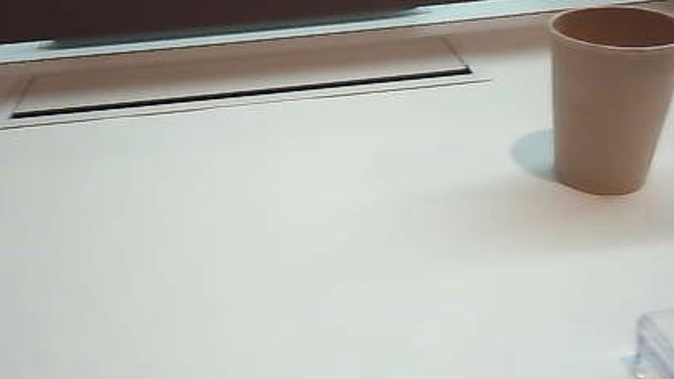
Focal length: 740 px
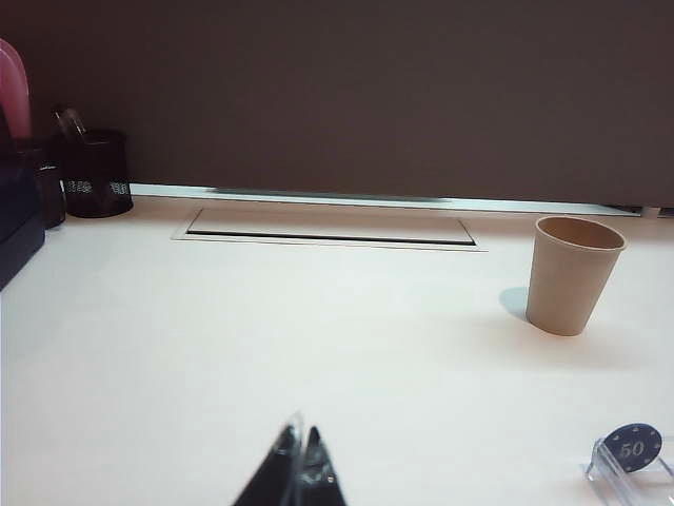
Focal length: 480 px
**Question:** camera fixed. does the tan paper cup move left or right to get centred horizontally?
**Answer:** Left

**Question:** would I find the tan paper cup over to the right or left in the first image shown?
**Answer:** Right

